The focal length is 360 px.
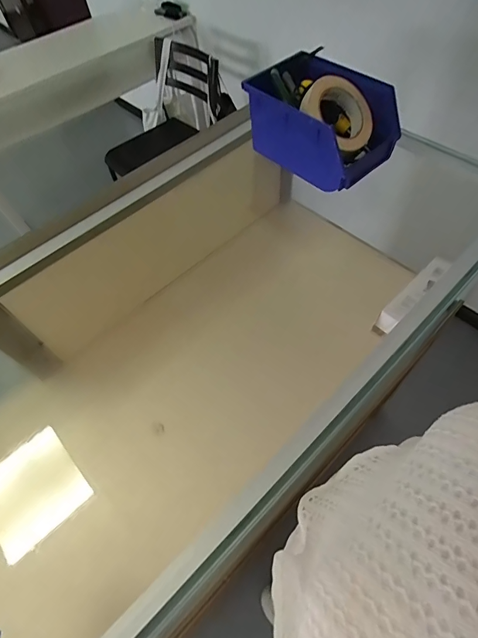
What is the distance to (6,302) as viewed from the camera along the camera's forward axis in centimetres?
75.0

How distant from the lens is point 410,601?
0.195 metres

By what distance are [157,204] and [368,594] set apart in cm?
74.3

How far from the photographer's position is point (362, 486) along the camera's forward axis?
1.085 feet

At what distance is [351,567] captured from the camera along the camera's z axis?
0.227m

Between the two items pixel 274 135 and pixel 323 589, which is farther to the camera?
pixel 274 135

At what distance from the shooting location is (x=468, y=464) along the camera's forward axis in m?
0.235

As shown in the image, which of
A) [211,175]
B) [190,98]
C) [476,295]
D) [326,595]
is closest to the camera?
[326,595]

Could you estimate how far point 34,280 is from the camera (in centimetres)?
76.8

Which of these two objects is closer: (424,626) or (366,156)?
(424,626)

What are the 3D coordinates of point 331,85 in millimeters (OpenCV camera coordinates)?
(135, -340, 529)

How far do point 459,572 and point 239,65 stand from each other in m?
1.755

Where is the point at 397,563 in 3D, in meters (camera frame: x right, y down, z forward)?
(0.093, 0.144, 0.214)

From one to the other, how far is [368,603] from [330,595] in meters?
0.025

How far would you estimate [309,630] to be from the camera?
220mm

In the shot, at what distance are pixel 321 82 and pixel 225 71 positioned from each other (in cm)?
128.2

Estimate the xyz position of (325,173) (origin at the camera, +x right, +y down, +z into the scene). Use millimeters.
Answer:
(129, -218, 543)

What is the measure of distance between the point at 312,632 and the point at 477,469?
141mm

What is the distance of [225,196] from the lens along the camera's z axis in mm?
742

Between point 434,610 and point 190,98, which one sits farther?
point 190,98

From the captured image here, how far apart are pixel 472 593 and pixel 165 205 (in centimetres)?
76.2

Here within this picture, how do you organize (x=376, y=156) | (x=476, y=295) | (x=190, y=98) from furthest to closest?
(x=190, y=98) > (x=476, y=295) > (x=376, y=156)

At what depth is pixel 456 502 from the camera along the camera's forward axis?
22.1 centimetres
